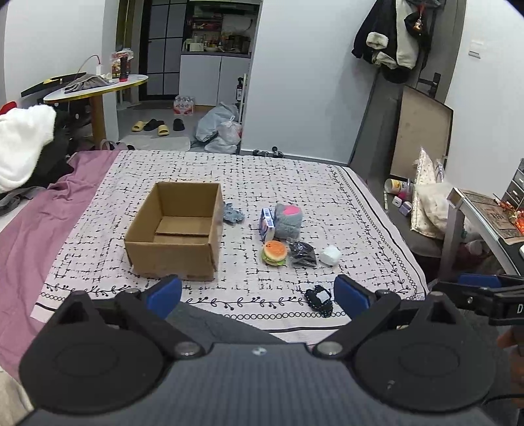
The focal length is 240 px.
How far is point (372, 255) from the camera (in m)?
0.563
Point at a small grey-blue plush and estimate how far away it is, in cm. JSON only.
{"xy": [233, 214], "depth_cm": 58.3}
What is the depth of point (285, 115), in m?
1.678
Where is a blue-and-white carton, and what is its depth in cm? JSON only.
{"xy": [267, 223], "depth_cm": 52.4}
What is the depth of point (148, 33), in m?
2.336
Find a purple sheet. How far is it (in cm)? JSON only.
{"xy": [49, 209], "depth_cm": 51.1}
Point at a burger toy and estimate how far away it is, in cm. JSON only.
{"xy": [275, 252], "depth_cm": 48.1}
